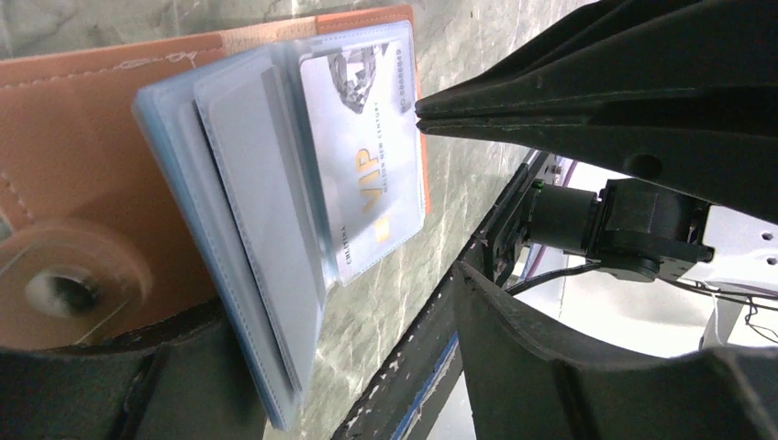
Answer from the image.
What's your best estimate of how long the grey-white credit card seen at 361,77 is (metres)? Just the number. 0.090
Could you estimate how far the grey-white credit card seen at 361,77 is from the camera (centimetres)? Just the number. 14.4
